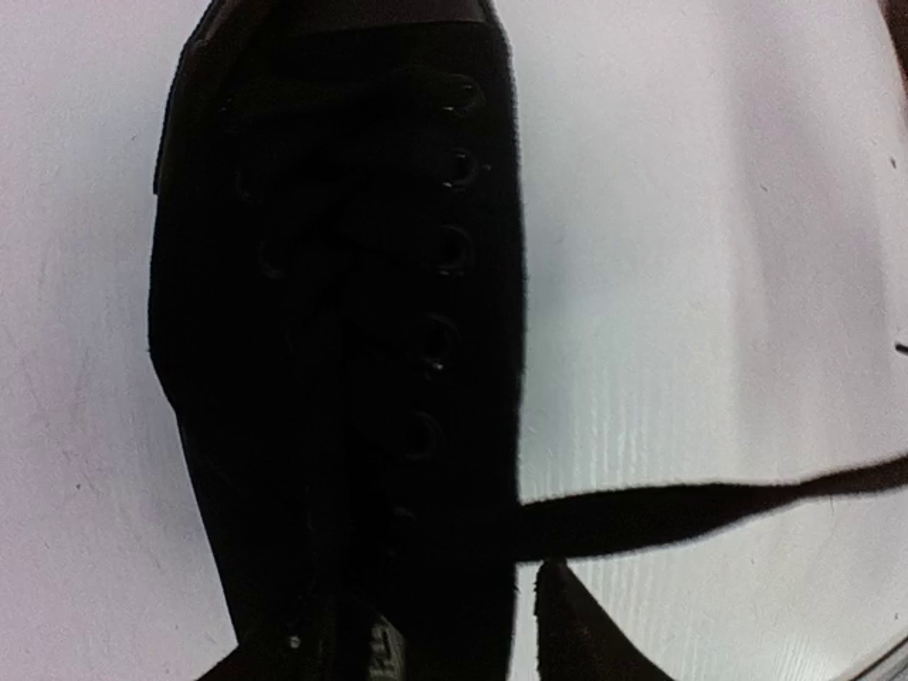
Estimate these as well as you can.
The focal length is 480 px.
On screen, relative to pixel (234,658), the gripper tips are higher.
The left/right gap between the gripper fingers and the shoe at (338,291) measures 0.019 metres left.
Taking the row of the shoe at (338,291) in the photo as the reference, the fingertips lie below it.
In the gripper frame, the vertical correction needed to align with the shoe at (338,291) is 0.057 metres up.
